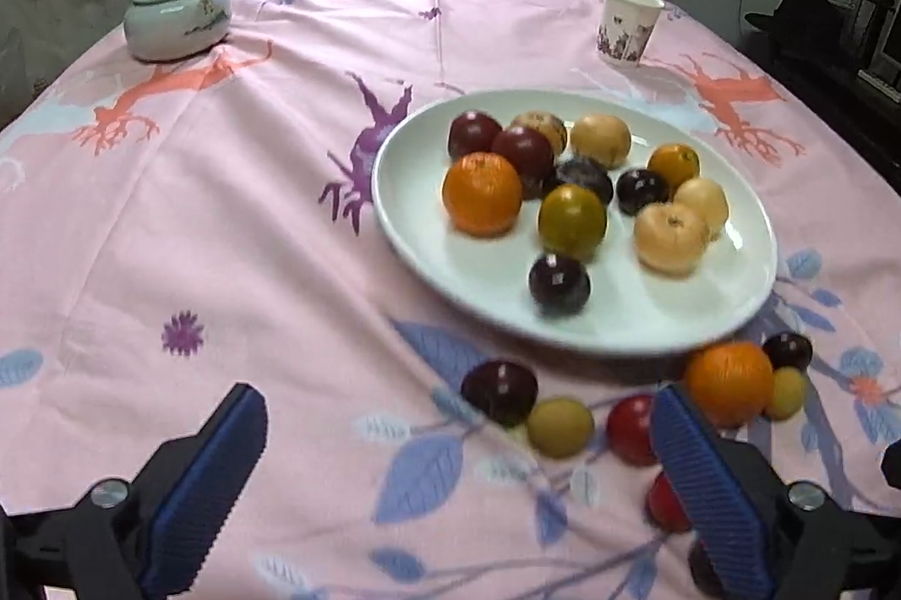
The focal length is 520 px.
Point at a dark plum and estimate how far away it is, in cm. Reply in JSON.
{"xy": [559, 283], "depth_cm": 25.2}
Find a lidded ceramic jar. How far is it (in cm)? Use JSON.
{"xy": [177, 13], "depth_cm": 47.7}
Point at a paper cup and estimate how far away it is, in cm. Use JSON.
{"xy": [628, 24], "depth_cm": 50.8}
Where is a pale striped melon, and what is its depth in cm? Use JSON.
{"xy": [671, 237], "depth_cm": 27.9}
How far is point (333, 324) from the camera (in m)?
0.257
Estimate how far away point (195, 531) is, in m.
0.072
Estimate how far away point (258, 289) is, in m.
0.270
